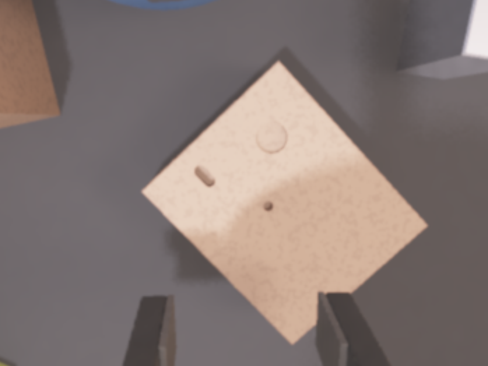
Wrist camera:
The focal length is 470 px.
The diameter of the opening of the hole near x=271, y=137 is 0.5 in.
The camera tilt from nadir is 9 degrees.
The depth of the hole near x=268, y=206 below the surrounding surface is 0.3 in.
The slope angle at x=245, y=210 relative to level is 0 degrees.
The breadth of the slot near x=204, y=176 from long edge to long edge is 0.2 in.
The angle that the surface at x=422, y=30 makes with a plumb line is 0 degrees.
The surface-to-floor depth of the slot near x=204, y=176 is 0.3 in.
